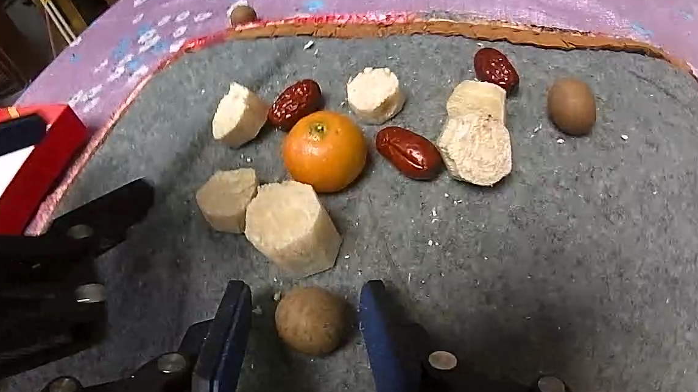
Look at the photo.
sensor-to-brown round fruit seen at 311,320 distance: 11.1 centimeters.
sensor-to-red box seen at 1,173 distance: 26.8 centimeters.
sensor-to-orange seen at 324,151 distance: 14.2 centimeters.
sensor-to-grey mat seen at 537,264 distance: 11.4 centimeters.
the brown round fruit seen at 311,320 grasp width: 2.5 centimeters.
